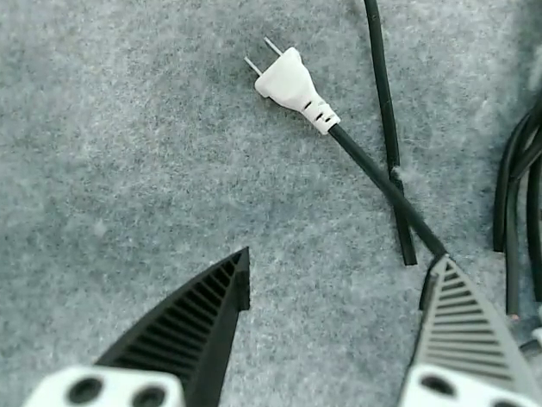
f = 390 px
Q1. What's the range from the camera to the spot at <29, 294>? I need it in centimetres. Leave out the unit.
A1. 17.3

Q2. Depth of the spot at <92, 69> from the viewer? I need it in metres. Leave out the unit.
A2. 0.186

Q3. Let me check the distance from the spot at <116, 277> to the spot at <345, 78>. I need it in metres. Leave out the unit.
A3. 0.137

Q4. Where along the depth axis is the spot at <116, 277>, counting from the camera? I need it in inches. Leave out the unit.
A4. 6.8

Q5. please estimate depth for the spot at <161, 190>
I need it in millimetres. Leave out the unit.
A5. 177

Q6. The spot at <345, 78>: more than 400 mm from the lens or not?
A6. No.

